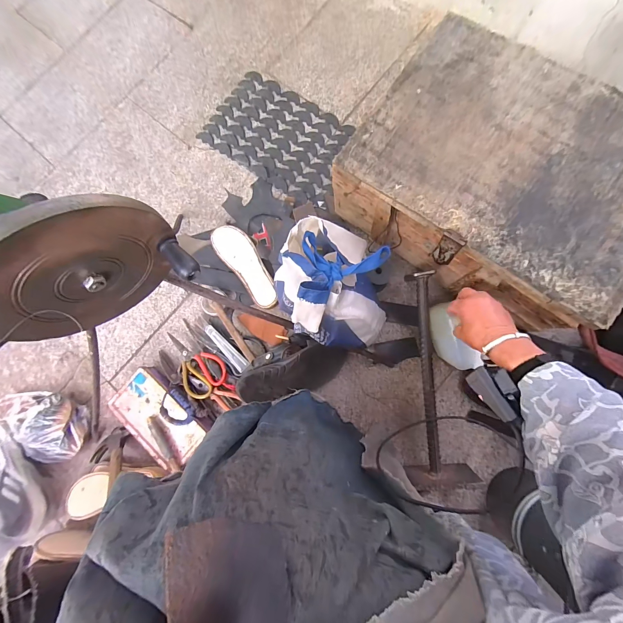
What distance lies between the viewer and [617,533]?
0.599 feet

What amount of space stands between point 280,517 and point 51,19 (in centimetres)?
141.8

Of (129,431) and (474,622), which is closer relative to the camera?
(474,622)

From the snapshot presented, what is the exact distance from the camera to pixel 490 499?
0.59 metres

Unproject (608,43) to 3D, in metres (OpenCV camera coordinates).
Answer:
(0.592, -0.535, 0.588)

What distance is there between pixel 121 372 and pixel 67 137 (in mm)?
674

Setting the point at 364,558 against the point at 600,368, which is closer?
the point at 364,558

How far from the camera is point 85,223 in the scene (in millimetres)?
221

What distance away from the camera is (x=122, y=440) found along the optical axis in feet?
2.24

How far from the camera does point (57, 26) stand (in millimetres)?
868

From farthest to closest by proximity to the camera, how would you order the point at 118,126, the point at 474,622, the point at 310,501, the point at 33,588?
the point at 118,126 > the point at 33,588 > the point at 310,501 > the point at 474,622

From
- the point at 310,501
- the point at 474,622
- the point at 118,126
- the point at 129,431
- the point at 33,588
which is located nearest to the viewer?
the point at 474,622

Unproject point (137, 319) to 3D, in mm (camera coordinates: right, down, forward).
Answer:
(-435, 21, 738)

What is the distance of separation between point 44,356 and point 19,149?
0.59 metres

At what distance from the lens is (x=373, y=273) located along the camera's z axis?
1.991 ft

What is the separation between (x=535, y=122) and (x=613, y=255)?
241mm

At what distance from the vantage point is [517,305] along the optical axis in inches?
20.54

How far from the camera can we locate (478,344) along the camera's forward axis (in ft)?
1.34

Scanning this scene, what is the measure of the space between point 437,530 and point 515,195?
0.48 m

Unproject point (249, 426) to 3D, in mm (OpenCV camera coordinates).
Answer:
(-93, 171, 440)

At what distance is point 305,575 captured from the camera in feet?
0.81

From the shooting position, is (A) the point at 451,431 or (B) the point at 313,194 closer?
(A) the point at 451,431

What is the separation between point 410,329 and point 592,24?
70.0cm
